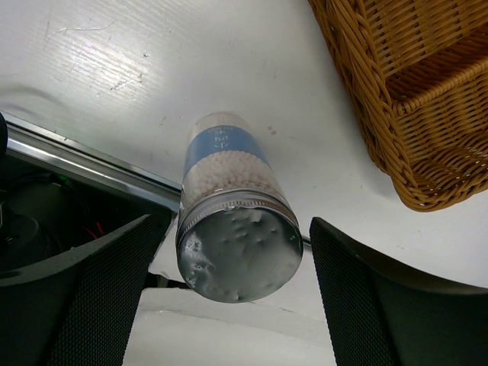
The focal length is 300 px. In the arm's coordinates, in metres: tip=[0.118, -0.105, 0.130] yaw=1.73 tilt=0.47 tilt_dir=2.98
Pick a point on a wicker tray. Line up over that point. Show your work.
Wicker tray: pixel (410, 57)
Going straight down, the gripper lands at: (230, 220)
Gap right in the picture ≈ 0.158 m
Gap up in the picture ≈ 0.072 m
Picture right, in the arm's axes = (cos(yaw), sin(yaw)) = (cos(1.73), sin(1.73)) = (-0.159, 0.987)
Picture up, in the arm's axes = (-sin(yaw), cos(yaw)) = (-0.987, -0.159)
Move = gap right × picture right + gap up × picture up = 0.158 × (-0.159, 0.987) + 0.072 × (-0.987, -0.159) = (-0.096, 0.144) m
Goal = tip + move = (0.118, -0.105) + (-0.096, 0.144) = (0.022, 0.039) m
Length of the move = √((-0.096)² + 0.144²) = 0.173 m
Lined up already (within 0.02 m)? 0.173 ≥ 0.02, so no
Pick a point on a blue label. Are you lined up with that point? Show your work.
Blue label: pixel (217, 139)
Going straight down, the gripper lands at: (230, 220)
Gap right in the picture ≈ -0.002 m
Gap up in the picture ≈ 0.025 m
Picture right, in the arm's axes = (cos(yaw), sin(yaw)) = (cos(1.73), sin(1.73)) = (-0.159, 0.987)
Picture up, in the arm's axes = (-sin(yaw), cos(yaw)) = (-0.987, -0.159)
Move = gap right × picture right + gap up × picture up = -0.002 × (-0.159, 0.987) + 0.025 × (-0.987, -0.159) = (-0.024, -0.006) m
Goal = tip + move = (0.118, -0.105) + (-0.024, -0.006) = (0.094, -0.111) m
Length of the move = √((-0.024)² + (-0.006)²) = 0.025 m
Lined up (within 0.02 m)? 0.025 ≥ 0.02, so no
